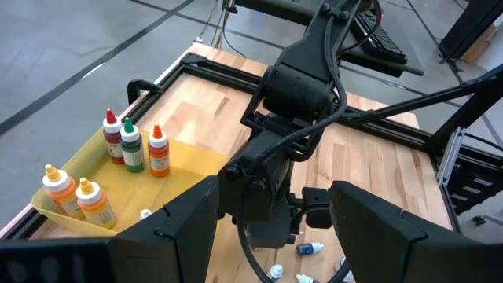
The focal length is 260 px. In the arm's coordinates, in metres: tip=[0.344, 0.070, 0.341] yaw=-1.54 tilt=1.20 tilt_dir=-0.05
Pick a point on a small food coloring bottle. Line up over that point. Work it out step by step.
Small food coloring bottle: at (58, 181)
Going straight down, the gripper lands: below the image
Gap right in the image ≈ -0.226 m
Gap up in the image ≈ 0.141 m
Image right, in the arm's axes = (cos(yaw), sin(yaw)) = (cos(-1.54), sin(-1.54)) = (0.031, -1.000)
Image up, in the arm's axes = (-sin(yaw), cos(yaw)) = (1.000, 0.031)
Move = gap right × image right + gap up × image up = -0.226 × (0.031, -1.000) + 0.141 × (1.000, 0.031) = (0.134, 0.230) m
New position = tip + move = (0.344, 0.070) + (0.134, 0.230) = (0.478, 0.300) m
Length of the move = √(0.134² + 0.230²) = 0.266 m
Already lined up (within 0.02 m)? 0.266 ≥ 0.02, so no
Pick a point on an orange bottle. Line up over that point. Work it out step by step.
Orange bottle: at (158, 137)
Going straight down, the gripper lands: below the image
Gap right in the image ≈ -0.128 m
Gap up in the image ≈ 0.248 m
Image right, in the arm's axes = (cos(yaw), sin(yaw)) = (cos(-1.54), sin(-1.54)) = (0.031, -1.000)
Image up, in the arm's axes = (-sin(yaw), cos(yaw)) = (1.000, 0.031)
Move = gap right × image right + gap up × image up = -0.128 × (0.031, -1.000) + 0.248 × (1.000, 0.031) = (0.244, 0.136) m
New position = tip + move = (0.344, 0.070) + (0.244, 0.136) = (0.588, 0.206) m
Length of the move = √(0.244² + 0.136²) = 0.279 m
Already lined up (within 0.02 m)? 0.279 ≥ 0.02, so no
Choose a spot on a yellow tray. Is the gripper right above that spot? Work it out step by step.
Yellow tray: at (138, 191)
Going straight down, the gripper lands: below the image
Gap right in the image ≈ -0.158 m
Gap up in the image ≈ 0.211 m
Image right, in the arm's axes = (cos(yaw), sin(yaw)) = (cos(-1.54), sin(-1.54)) = (0.031, -1.000)
Image up, in the arm's axes = (-sin(yaw), cos(yaw)) = (1.000, 0.031)
Move = gap right × image right + gap up × image up = -0.158 × (0.031, -1.000) + 0.211 × (1.000, 0.031) = (0.206, 0.165) m
New position = tip + move = (0.344, 0.070) + (0.206, 0.165) = (0.550, 0.235) m
Length of the move = √(0.206² + 0.165²) = 0.264 m
Lined up (within 0.02 m)? 0.264 ≥ 0.02, so no
